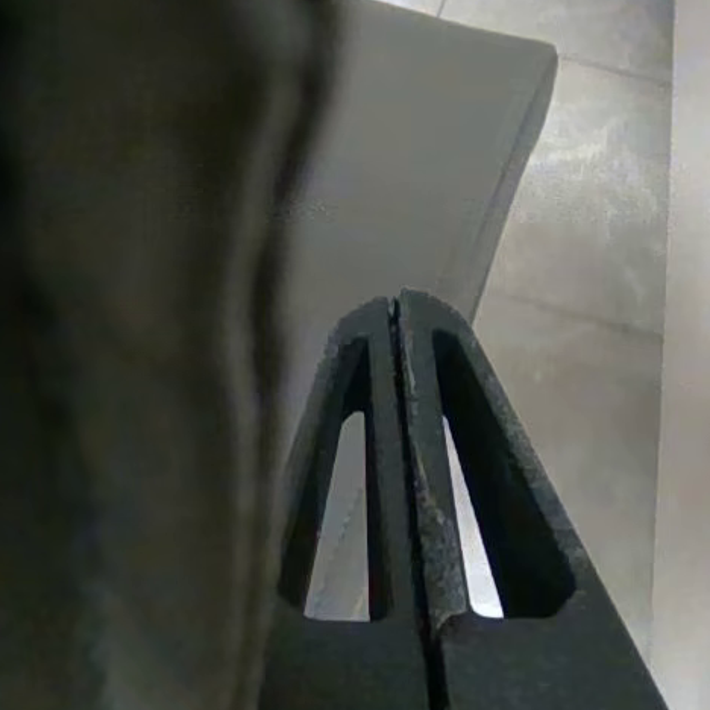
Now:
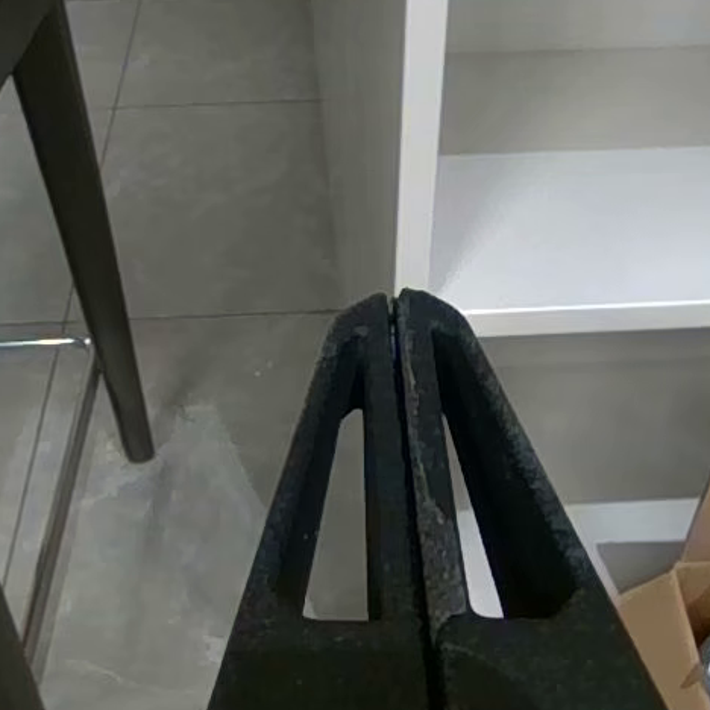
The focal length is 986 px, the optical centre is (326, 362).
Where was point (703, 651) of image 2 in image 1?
out of view
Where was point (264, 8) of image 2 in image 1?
out of view
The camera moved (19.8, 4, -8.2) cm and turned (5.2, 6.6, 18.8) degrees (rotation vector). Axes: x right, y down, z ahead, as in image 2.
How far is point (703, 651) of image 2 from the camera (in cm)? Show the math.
Match in image 1: out of view, so can't triangulate
Depth ≈ 65.5 cm
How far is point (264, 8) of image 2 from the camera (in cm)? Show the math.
Match in image 1: out of view, so can't triangulate
Depth ≈ 199.2 cm
